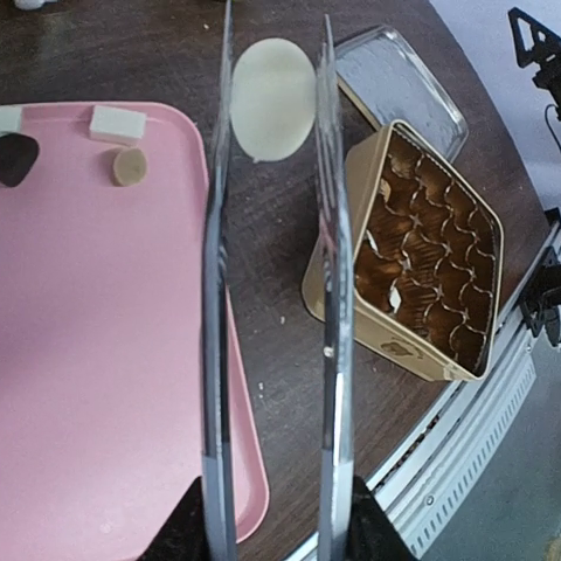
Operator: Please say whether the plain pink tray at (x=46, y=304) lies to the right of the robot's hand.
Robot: no
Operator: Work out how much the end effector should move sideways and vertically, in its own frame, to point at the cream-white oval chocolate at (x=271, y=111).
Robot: 0.002 metres left, 0.090 metres up
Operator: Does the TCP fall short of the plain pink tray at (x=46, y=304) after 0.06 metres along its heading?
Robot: yes
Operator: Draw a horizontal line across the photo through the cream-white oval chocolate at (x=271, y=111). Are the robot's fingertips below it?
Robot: yes
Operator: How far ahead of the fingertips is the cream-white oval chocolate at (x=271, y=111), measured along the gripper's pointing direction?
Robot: approximately 0.056 metres
